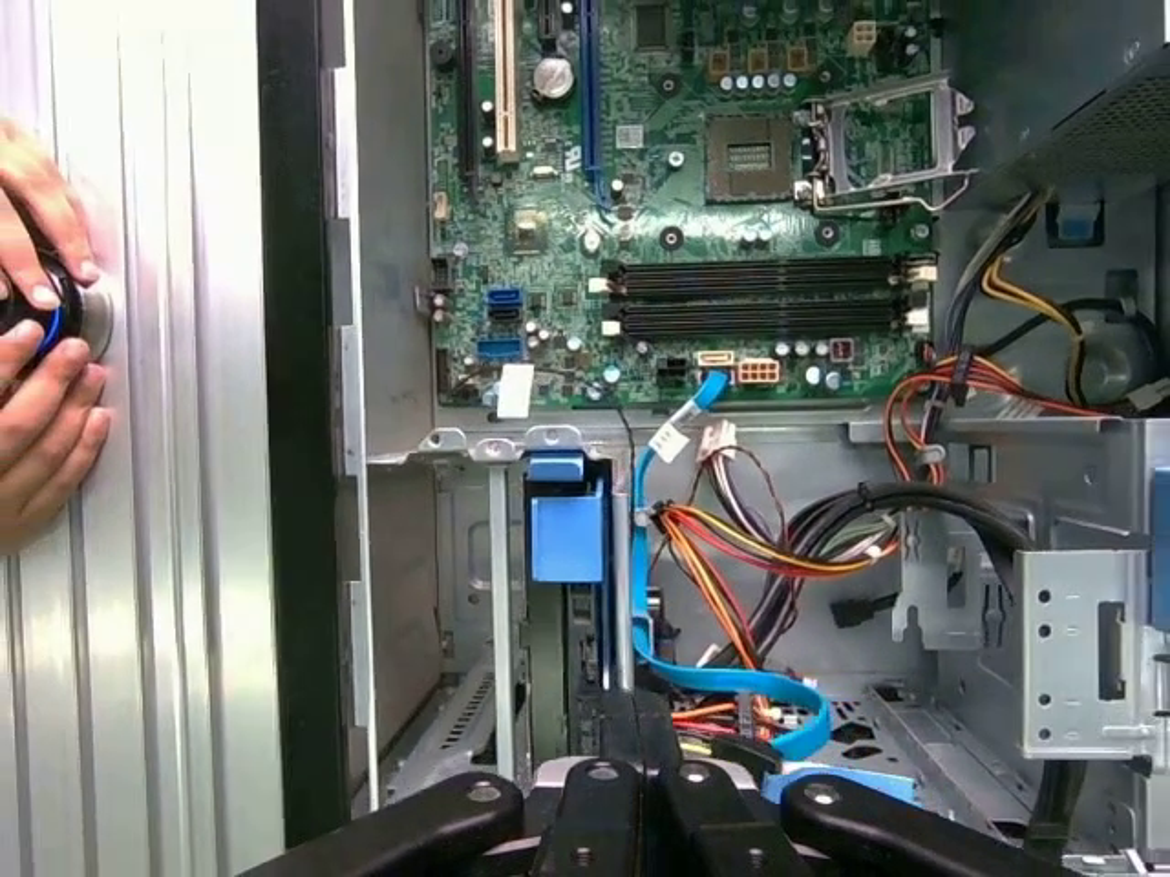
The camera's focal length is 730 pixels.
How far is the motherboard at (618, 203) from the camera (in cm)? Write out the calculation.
True size ~ 24.2 cm
Edges: (432, 203), (927, 203)
Apparent size = 927 - 432 = 495 px
Depth = focal length * true size / apparent size = 730 * 24.2 / 495 = 35.7 cm
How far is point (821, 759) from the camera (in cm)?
30.0
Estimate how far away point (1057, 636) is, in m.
0.207
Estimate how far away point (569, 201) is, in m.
0.360
